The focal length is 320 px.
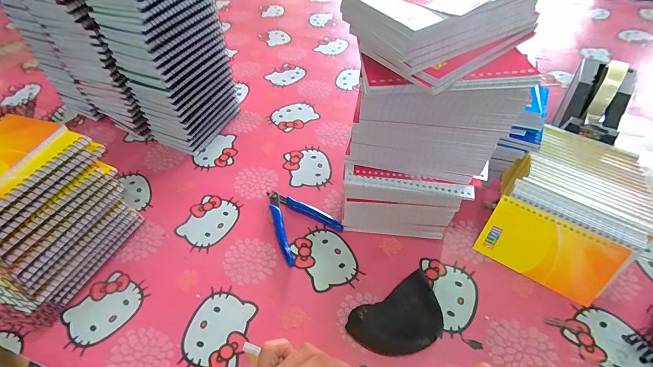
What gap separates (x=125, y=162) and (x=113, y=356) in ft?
0.986

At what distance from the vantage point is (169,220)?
0.454 meters

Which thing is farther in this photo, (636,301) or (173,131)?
(173,131)

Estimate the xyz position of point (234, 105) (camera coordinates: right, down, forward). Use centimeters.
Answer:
(-16.6, -14.1, 58.6)

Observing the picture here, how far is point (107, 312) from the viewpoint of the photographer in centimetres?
37.6

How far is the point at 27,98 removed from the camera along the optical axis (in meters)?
0.679

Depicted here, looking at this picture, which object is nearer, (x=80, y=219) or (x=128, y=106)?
(x=80, y=219)

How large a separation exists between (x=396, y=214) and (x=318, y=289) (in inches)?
5.21

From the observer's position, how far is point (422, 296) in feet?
1.183

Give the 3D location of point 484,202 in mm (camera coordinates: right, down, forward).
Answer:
(225, 27, 461)

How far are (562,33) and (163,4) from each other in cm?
85.6

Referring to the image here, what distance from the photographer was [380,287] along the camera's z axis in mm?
386

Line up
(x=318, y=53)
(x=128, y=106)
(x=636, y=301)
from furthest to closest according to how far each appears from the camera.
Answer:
(x=318, y=53) > (x=128, y=106) > (x=636, y=301)

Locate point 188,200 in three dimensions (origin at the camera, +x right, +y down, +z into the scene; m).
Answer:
(-0.201, 0.025, 0.473)

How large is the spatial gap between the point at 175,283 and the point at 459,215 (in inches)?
15.04

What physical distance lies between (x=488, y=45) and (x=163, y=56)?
15.04 inches

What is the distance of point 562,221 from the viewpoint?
0.360m

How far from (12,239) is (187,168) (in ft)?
0.782

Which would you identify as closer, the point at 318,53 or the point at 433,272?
the point at 433,272

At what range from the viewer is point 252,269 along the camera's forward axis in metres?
0.406

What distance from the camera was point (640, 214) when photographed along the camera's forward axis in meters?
0.354

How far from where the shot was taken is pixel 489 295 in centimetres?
37.6

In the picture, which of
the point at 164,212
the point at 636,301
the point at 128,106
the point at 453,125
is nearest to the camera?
the point at 453,125
